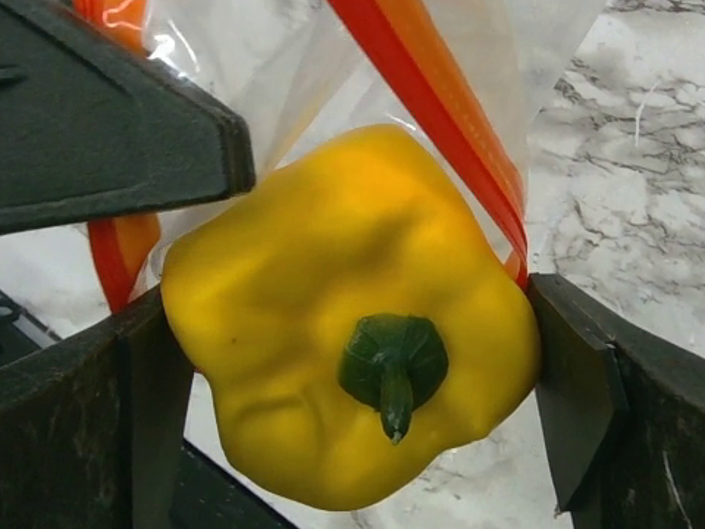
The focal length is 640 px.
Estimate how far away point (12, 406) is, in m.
0.074
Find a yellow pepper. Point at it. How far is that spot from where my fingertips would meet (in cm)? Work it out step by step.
Where the fingertips would meet: at (367, 287), depth ~ 14.9 cm
Yellow pepper: at (351, 318), depth ~ 11.4 cm
Ahead = object depth - fingertip depth = 11.4 - 14.9 = -3.5 cm
Right of the fingertips ~ -0.1 cm
Down from the fingertips ~ 0.1 cm
Total distance = sqrt(ahead**2 + right**2 + down**2) = sqrt((-3.5)**2 + (-0.1)**2 + 0.1**2) = 3.5 cm
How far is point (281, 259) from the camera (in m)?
0.109
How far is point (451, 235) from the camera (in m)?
0.115
